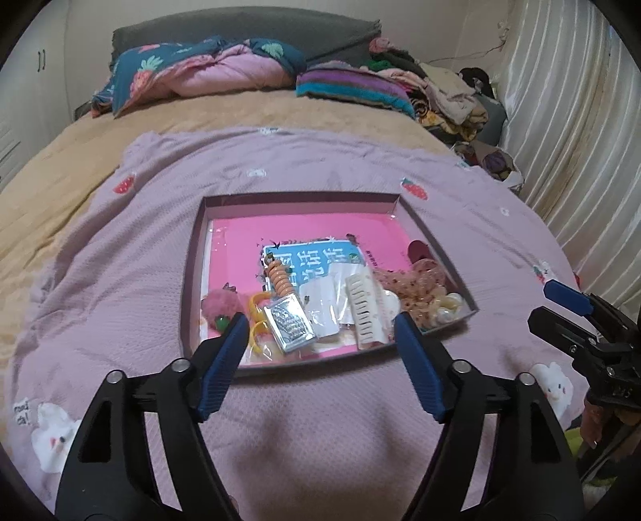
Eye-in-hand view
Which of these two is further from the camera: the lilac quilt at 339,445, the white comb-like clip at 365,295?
white comb-like clip
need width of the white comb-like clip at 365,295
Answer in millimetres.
31
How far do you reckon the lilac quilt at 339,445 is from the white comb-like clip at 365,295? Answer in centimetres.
13.8
